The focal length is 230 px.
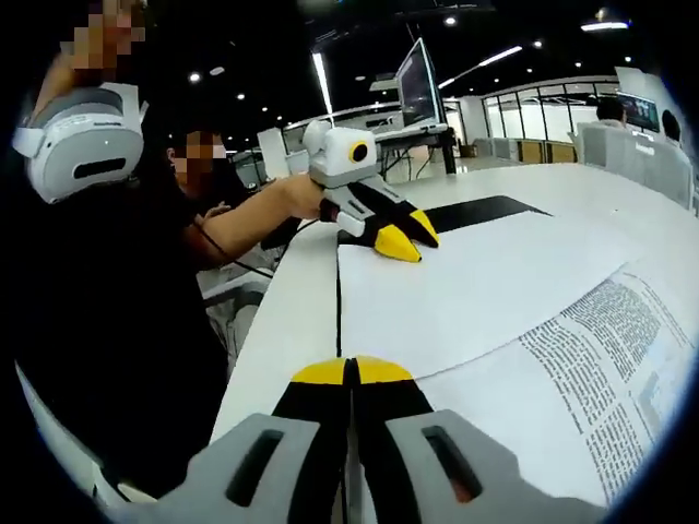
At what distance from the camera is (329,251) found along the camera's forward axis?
0.31 metres

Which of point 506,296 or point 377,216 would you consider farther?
point 377,216

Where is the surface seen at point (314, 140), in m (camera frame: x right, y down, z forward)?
(-0.042, -0.134, 0.234)

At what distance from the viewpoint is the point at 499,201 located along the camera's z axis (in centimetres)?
34.0

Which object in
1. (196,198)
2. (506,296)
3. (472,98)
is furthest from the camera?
(472,98)

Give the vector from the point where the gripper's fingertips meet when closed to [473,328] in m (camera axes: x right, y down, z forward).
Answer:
(0.069, -0.010, 0.003)

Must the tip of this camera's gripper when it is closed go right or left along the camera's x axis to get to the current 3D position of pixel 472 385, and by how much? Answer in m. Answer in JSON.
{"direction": "right", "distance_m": 0.052}

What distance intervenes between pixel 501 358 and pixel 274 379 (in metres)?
0.14

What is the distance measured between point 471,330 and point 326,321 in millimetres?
112

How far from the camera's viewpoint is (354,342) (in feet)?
0.48

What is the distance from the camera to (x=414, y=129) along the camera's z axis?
0.46 m

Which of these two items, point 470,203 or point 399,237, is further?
point 470,203

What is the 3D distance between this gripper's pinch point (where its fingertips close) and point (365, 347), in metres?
0.01

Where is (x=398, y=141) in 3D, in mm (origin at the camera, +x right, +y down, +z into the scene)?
(119, -294, 517)

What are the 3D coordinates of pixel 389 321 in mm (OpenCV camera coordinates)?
(28, 45, 159)

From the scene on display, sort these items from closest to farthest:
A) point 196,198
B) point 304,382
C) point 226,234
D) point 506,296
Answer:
point 304,382, point 506,296, point 226,234, point 196,198

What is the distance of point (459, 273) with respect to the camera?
0.625 feet

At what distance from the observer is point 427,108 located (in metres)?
0.47

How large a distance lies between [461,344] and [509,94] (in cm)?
686.1

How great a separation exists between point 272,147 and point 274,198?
20.347ft

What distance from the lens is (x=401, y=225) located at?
269mm

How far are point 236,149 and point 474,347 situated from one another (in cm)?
672.6

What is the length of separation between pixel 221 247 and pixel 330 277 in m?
0.21

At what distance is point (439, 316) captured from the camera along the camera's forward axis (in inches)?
5.94

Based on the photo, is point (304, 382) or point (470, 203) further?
point (470, 203)

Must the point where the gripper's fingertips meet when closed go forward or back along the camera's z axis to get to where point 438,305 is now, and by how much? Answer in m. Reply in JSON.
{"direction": "forward", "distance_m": 0.033}

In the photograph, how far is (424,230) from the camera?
248 mm
